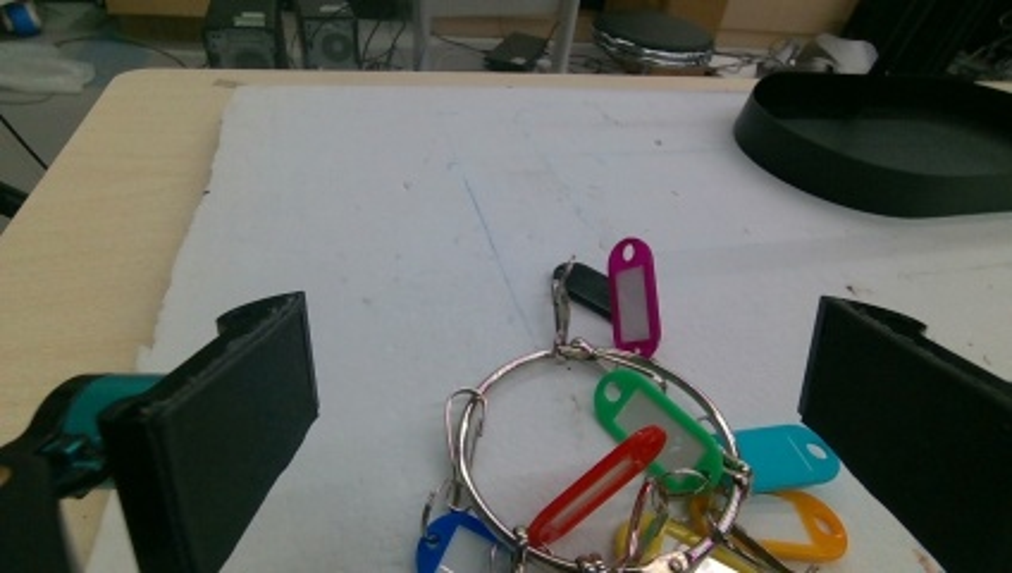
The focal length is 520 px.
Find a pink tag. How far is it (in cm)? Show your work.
Pixel: (631, 261)
Opposite edges: (612, 300), (655, 297)
Apparent size = √((655 − 612)² + (300 − 297)²) = 43 px
Physical size ≈ 1.7 cm
Depth = focal length × physical size ÷ apparent size = 520 × 1.7 ÷ 43 = 20.6 cm
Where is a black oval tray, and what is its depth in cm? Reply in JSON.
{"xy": [891, 144], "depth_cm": 40.4}
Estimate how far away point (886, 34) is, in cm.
261.2
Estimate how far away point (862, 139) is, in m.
0.402
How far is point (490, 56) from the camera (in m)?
2.200
